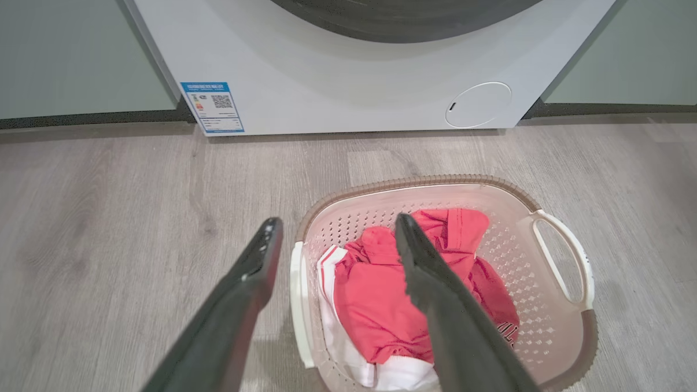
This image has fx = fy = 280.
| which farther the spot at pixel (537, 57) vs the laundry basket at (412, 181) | The spot at pixel (537, 57). |
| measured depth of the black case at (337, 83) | Not in this picture. |
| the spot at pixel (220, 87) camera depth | 41.9 centimeters. |
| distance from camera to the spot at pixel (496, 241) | 39.6 centimeters. |
